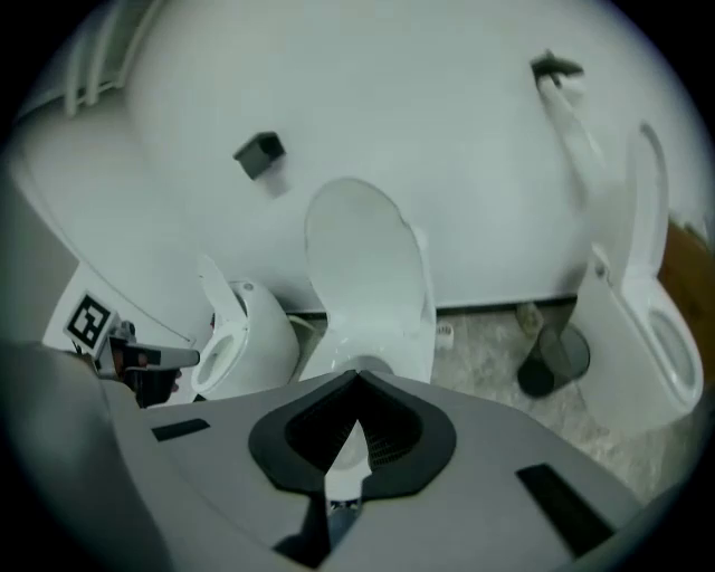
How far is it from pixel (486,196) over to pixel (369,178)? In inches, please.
approx. 17.6 in

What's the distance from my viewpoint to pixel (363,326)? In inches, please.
approx. 22.1 in

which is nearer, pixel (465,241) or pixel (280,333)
pixel (465,241)

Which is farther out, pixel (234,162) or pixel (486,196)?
pixel (234,162)

